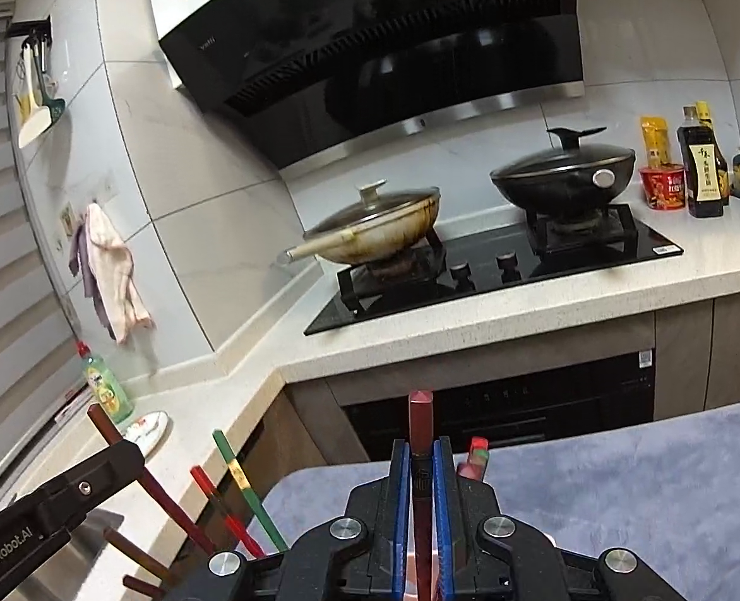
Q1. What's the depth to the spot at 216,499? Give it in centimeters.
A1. 21.6 cm

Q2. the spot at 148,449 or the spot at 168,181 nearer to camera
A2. the spot at 148,449

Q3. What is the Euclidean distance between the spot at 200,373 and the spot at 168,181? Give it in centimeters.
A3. 41.8 cm

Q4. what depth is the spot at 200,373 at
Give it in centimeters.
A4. 78.8 cm

